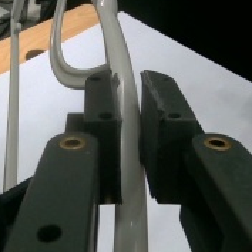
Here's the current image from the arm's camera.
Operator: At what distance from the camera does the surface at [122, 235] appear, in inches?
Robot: 3.8 in
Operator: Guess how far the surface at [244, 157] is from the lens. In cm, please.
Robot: 7.7 cm
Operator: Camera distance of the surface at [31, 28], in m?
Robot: 0.651 m
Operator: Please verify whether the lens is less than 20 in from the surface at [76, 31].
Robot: nope
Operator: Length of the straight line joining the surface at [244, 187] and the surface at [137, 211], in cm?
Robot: 4.0 cm
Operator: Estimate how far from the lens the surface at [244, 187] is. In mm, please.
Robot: 67 mm
